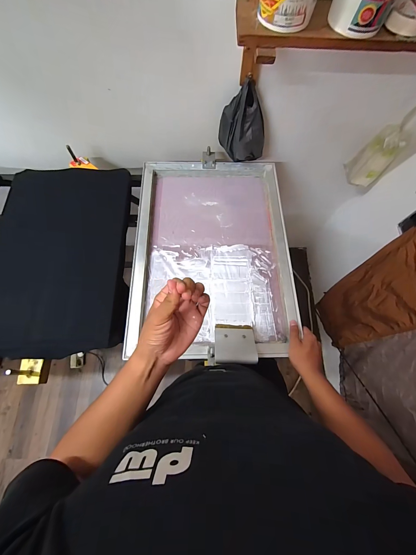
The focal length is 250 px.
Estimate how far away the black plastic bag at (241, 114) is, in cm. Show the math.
Edges: (249, 76), (252, 161)
True size ~ 27.9 cm
Apparent size = sqrt((252 - 249)**2 + (161 - 76)**2) = 85 px
Distance = focal length * true size / apparent size = 250 * 27.9 / 85 = 82.1 cm
